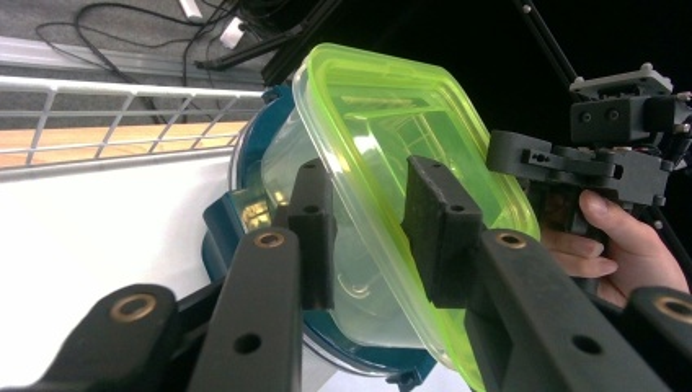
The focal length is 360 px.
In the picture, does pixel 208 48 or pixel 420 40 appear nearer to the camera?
pixel 420 40

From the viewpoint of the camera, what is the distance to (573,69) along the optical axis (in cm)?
99.9

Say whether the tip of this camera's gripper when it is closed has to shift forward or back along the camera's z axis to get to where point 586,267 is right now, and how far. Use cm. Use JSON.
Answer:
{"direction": "forward", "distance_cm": 13.3}

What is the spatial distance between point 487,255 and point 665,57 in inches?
45.37

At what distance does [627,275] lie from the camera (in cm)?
24.7

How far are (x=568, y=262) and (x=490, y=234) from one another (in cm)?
21.4

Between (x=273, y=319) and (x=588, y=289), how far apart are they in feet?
0.88

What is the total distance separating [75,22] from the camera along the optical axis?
114.6 centimetres

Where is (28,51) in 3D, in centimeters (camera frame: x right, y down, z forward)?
(-91.0, -41.5, 100.9)

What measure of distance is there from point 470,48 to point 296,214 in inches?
47.30

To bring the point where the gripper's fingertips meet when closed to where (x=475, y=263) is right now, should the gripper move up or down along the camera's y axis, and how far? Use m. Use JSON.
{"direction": "down", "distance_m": 0.020}

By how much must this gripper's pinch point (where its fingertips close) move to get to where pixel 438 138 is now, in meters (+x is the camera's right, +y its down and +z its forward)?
(0.051, -0.031, 0.106)

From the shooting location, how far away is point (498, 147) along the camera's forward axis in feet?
0.66

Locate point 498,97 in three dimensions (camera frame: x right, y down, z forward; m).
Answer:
(0.478, -0.311, 1.109)

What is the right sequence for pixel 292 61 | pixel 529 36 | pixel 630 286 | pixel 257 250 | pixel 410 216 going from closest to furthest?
pixel 257 250 < pixel 410 216 < pixel 630 286 < pixel 529 36 < pixel 292 61

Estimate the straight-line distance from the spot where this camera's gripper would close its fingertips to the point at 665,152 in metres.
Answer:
0.25

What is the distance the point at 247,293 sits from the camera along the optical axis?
0.06 metres

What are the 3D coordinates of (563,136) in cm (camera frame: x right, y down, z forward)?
(65.6, -18.1, 106.0)

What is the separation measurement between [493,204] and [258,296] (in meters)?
0.18

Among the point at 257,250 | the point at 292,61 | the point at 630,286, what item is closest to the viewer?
the point at 257,250

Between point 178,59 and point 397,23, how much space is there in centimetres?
84.5

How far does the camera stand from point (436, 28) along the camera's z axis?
1.14 metres

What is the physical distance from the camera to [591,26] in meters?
0.94

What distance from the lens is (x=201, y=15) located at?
1.48 m

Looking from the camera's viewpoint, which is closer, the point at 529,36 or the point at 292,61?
the point at 529,36

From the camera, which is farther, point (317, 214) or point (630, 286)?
point (630, 286)

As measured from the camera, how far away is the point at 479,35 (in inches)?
42.89
